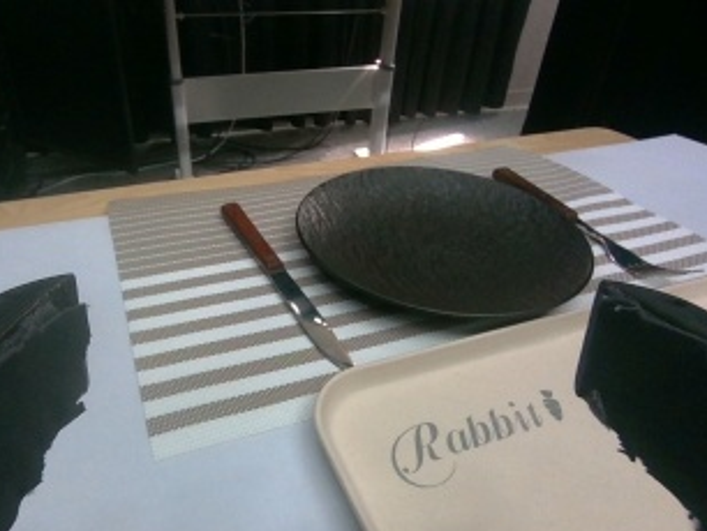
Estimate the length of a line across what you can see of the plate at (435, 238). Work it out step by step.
Actual size ≈ 20.3 cm
Edges: (296, 217), (592, 267)
Size in pixels = √((592 - 296)² + (267 - 217)²) = 300 px
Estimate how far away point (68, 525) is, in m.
0.206
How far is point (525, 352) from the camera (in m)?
0.289
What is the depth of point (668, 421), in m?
0.068
